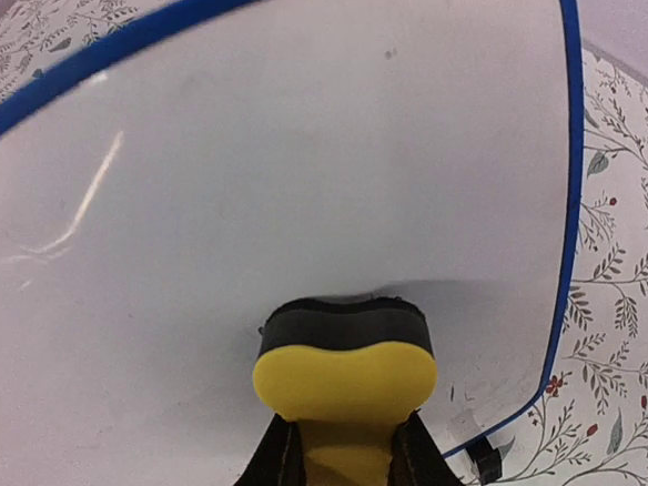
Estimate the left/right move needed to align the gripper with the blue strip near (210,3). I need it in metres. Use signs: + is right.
-0.02
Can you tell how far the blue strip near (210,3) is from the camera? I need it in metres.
0.05
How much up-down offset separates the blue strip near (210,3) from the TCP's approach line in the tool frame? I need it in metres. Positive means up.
0.10
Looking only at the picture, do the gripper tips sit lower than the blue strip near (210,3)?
yes
